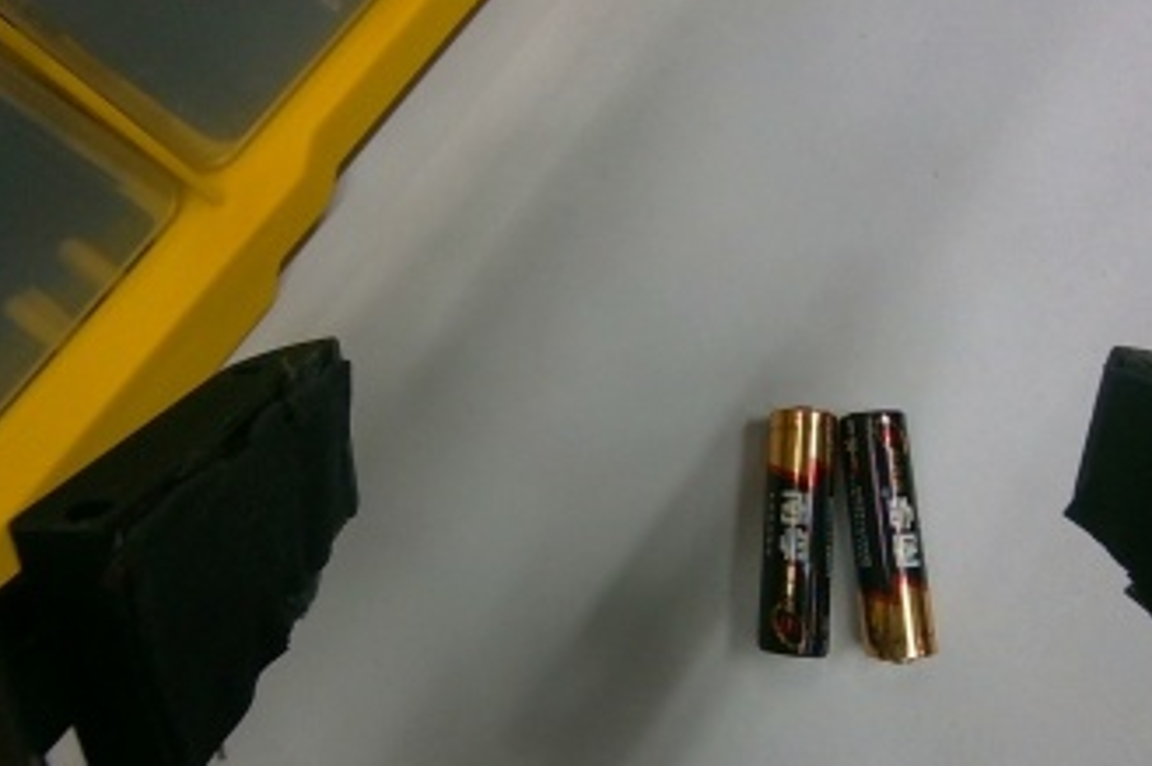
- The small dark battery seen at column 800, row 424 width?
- Just about 14 mm.
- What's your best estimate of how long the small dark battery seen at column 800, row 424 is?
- Roughly 49 mm at its longest.
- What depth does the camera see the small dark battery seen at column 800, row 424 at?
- Roughly 157 mm from the viewpoint.
